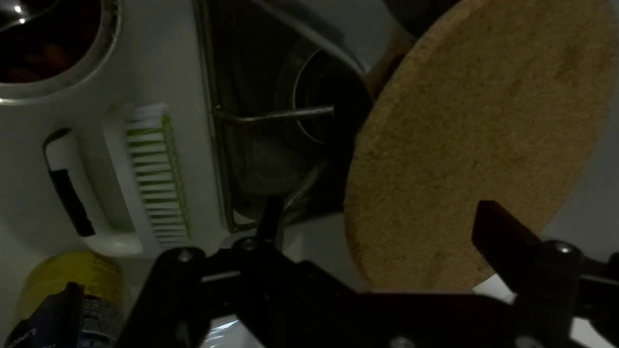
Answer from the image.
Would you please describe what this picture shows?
A dimly lit view from above shows a white scrub brush with green and white bristles, a large round cork-like board, a dark basin holding some items, and a yellow container, with dark gripper parts along the bottom edge.
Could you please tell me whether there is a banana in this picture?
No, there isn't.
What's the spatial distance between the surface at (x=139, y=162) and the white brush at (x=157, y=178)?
roughly 0.5 inches
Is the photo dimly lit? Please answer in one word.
Yes
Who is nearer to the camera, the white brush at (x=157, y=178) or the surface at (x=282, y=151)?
the white brush at (x=157, y=178)
